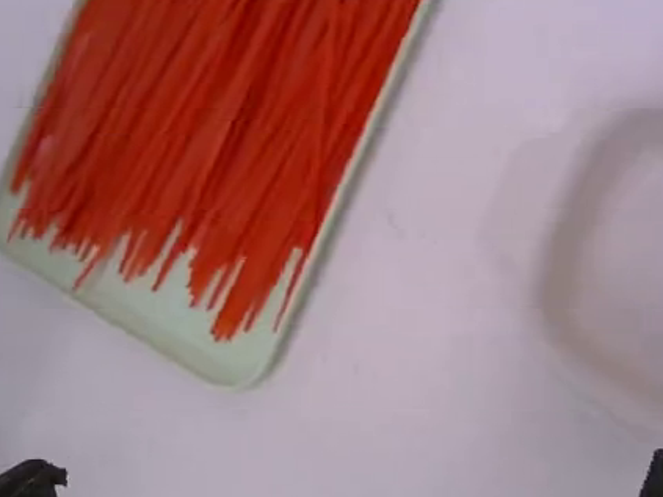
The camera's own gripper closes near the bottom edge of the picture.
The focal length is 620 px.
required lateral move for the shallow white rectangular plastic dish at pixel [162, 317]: left
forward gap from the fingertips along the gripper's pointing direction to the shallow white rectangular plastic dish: 10.5 inches
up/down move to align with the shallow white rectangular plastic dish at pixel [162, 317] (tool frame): down by 5.0 inches
